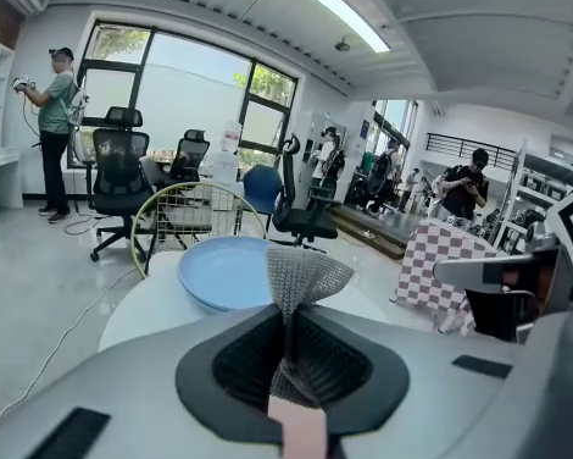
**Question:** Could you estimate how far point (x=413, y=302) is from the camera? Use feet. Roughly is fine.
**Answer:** 4 ft

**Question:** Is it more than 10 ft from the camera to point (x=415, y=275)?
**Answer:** no

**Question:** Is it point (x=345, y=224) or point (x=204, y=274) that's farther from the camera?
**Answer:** point (x=345, y=224)

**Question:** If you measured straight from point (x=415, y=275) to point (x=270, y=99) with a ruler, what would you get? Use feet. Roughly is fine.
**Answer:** 11 ft

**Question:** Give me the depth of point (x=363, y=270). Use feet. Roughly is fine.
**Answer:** 6 ft

